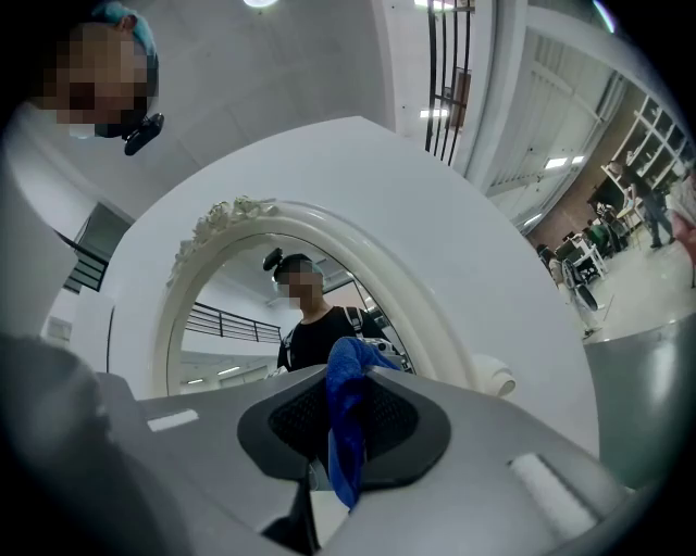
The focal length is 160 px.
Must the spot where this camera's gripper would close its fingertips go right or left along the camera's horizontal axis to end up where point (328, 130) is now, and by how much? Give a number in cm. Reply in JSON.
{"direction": "left", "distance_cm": 6.2}

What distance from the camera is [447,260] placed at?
0.20 metres

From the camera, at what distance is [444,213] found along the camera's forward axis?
0.23 meters

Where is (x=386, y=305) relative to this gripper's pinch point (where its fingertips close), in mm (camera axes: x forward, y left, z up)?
(61, -47, 29)

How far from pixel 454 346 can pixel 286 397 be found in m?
0.14

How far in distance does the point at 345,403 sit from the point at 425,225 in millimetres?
239

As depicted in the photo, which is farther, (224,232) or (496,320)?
(224,232)

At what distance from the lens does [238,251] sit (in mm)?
304

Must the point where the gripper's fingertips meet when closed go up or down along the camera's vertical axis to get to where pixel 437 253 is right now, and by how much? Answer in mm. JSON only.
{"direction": "up", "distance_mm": 91}

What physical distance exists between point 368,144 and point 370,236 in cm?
36.8

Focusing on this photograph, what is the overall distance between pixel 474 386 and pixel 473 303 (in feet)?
0.31

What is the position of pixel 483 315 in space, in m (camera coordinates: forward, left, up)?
(0.158, -0.157, -0.038)

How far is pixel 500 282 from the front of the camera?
0.555 ft

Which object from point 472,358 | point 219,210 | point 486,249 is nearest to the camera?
point 472,358

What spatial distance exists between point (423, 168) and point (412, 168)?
24 millimetres

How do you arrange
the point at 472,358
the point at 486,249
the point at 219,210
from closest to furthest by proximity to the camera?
the point at 472,358 → the point at 486,249 → the point at 219,210

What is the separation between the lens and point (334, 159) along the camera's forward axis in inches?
13.95

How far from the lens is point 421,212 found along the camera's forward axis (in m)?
0.23

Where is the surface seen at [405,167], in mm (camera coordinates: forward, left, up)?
(297, -121, 243)

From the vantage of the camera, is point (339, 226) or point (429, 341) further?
point (339, 226)

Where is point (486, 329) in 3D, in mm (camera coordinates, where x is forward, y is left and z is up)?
(150, -157, -54)

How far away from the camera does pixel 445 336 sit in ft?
0.44

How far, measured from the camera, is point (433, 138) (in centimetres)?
212.7

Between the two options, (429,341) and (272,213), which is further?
(272,213)

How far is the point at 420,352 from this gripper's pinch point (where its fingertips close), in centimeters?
8.7

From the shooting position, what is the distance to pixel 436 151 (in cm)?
226.1

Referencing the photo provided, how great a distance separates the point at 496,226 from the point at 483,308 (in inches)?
6.04
